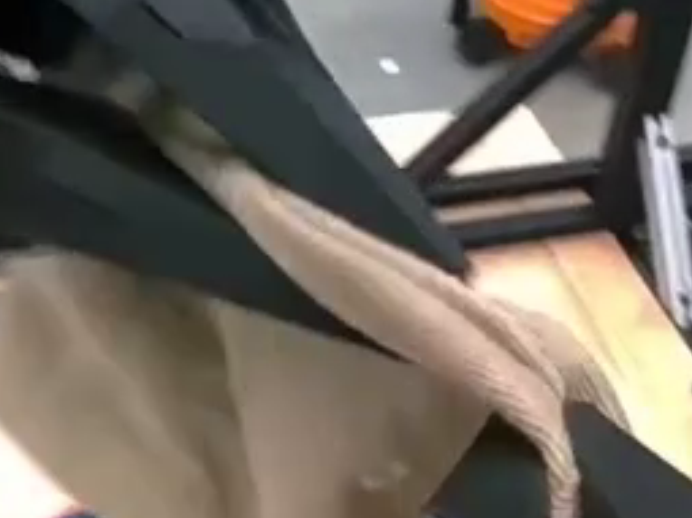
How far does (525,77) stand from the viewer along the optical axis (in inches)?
22.55

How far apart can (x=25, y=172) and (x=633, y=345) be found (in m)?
0.553

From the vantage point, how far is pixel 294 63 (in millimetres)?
112

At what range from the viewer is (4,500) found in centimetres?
51.9

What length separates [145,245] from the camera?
0.111 metres

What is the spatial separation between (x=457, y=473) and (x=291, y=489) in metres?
0.060

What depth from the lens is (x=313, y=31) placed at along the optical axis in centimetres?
272.0

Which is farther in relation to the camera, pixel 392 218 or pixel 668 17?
pixel 668 17

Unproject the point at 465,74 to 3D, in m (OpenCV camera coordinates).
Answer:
(0.354, -0.537, 2.564)

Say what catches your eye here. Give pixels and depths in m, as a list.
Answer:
- beige hat [514, 375]: 0.100 m

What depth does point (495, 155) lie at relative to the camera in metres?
0.753

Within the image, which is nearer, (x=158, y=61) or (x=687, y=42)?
(x=158, y=61)

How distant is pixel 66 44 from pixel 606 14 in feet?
1.590

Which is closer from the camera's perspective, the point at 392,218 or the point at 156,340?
the point at 392,218

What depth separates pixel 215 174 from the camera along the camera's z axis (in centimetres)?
11.4

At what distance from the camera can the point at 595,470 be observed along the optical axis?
3.19 inches

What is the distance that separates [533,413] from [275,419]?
2.18 inches

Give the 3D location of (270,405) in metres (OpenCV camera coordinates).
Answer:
(-0.011, 0.023, 0.139)
